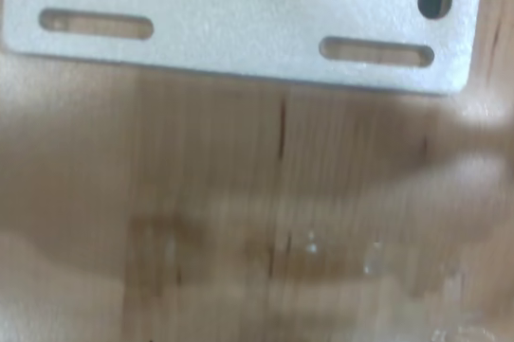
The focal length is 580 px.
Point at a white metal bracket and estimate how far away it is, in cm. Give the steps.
Location: (235, 43)
Opposite edges: (8, 47), (471, 47)
Apparent span = 471 - 8 = 463 px
True span: about 12.6 cm
Depth = focal length * true span / apparent span = 580 * 12.6 / 463 = 15.8 cm
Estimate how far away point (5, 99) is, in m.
0.163
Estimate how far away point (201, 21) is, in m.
0.157
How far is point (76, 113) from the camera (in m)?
0.164
